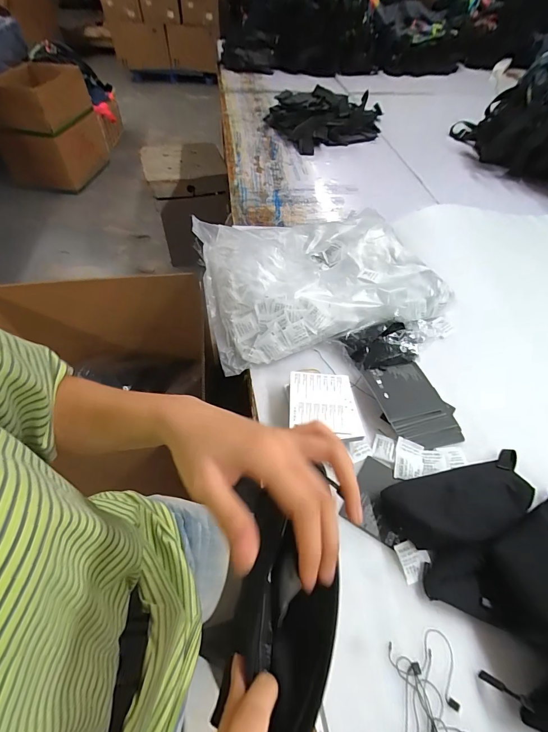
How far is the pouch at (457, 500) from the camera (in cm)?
43.9
